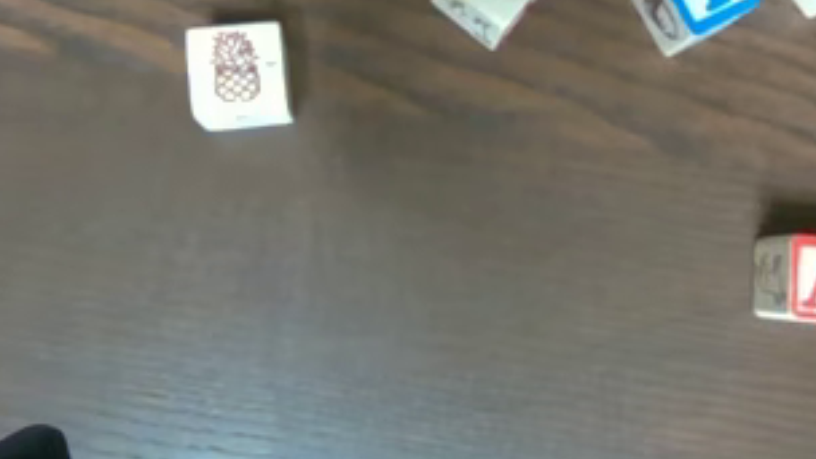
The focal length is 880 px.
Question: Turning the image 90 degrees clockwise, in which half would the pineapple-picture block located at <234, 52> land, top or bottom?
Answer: Top

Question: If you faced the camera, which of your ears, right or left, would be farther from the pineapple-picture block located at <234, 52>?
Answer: Left

